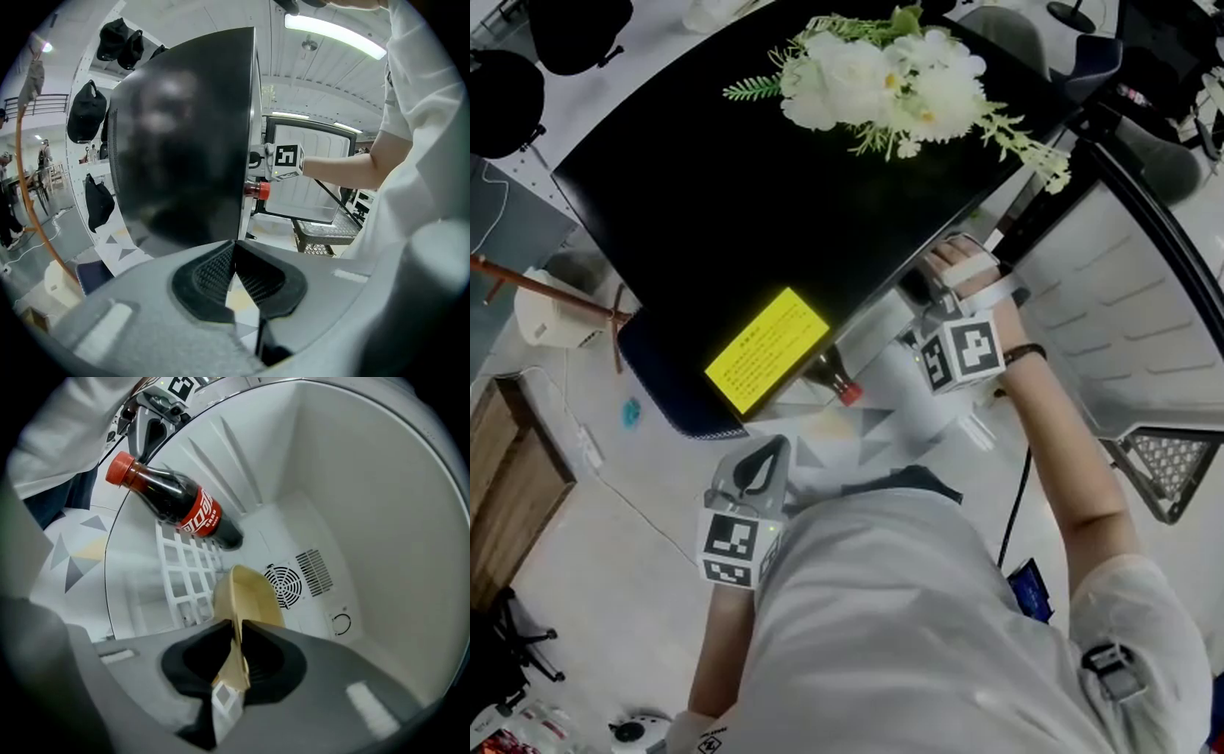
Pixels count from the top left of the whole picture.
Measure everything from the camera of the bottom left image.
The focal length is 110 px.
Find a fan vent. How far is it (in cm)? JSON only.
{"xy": [285, 584], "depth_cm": 21.1}
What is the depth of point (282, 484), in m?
0.180
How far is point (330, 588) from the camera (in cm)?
17.7
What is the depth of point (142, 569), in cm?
21.6
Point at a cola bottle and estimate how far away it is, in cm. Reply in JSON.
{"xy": [184, 505], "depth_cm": 9.7}
